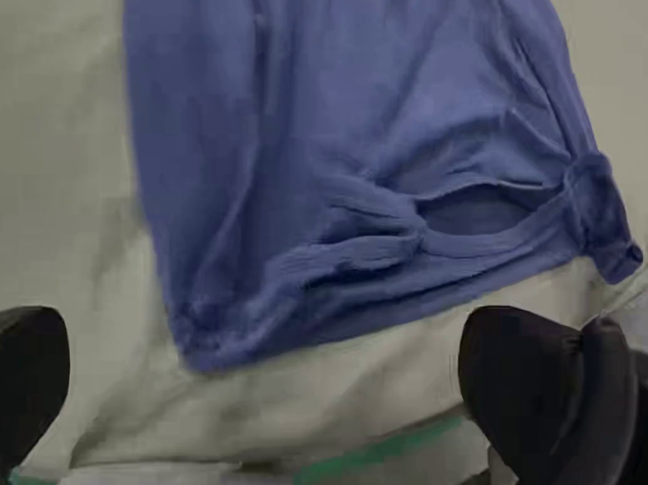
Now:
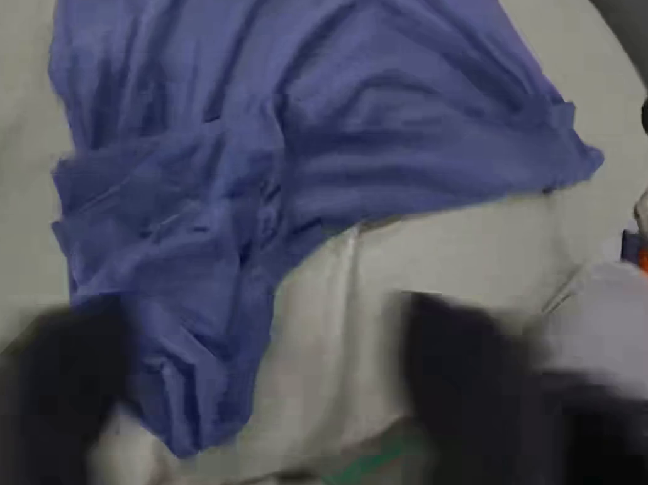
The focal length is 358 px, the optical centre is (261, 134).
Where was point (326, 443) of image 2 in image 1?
[342, 439]
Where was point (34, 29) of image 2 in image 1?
out of view
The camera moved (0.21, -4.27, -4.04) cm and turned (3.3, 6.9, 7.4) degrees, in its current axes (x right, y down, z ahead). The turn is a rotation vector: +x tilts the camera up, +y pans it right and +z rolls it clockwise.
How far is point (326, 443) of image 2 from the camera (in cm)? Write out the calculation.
Match in image 1: (342, 439)
Lens distortion: too large to triangulate
Depth ≈ 16.0 cm
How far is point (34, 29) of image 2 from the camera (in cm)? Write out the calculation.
Match in image 1: out of view, so can't triangulate
Depth ≈ 24.9 cm
